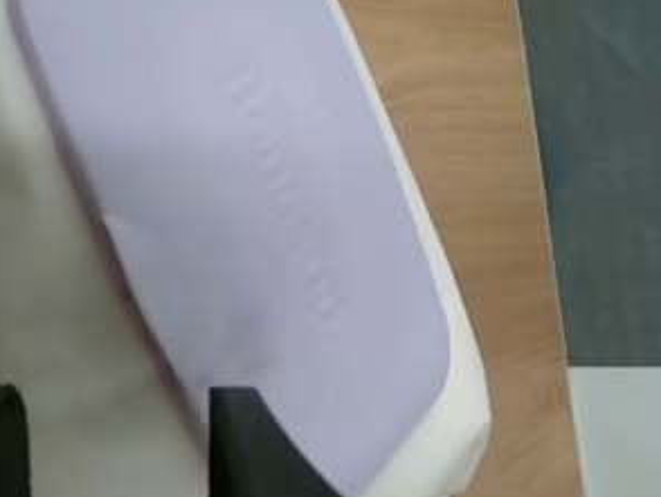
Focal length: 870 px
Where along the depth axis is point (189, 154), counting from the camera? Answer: 150 mm
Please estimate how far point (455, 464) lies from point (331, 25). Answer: 97 mm
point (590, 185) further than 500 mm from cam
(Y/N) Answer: N
